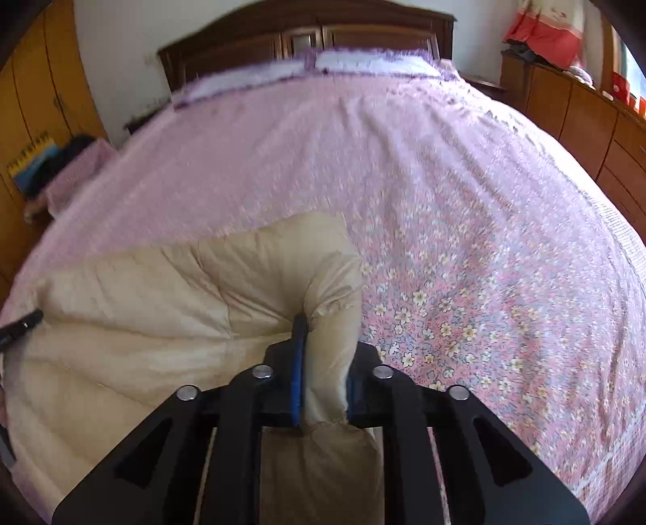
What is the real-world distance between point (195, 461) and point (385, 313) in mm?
149

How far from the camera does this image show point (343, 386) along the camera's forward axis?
76 millimetres

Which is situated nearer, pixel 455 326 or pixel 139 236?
pixel 455 326

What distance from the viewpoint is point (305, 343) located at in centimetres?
9.5

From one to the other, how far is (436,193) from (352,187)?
0.322 feet

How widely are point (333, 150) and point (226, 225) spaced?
0.655 feet

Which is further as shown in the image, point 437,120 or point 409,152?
point 437,120

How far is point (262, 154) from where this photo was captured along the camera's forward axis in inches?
14.61

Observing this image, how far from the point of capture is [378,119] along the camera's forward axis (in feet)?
1.424

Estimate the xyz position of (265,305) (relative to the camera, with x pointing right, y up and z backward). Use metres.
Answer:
(-0.029, -0.021, -0.130)

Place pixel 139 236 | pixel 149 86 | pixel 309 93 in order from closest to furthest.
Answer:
pixel 139 236 < pixel 309 93 < pixel 149 86

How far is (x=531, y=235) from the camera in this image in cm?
19.9

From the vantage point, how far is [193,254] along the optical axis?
137mm

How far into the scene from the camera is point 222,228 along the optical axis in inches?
10.22

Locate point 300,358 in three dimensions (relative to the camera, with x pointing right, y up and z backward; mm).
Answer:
(-7, -33, -85)

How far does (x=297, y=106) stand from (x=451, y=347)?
2.105 ft

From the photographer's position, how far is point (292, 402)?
0.065 metres
